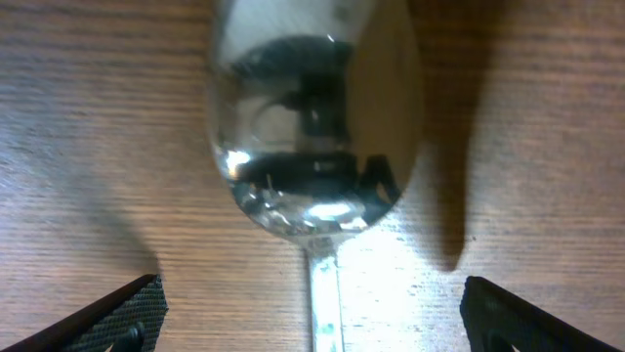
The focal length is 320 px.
Operator: fingers to the metal spoon at (315, 103) how far
(A) 5.9cm (B) 2.7cm (C) 1.3cm
Robot: A
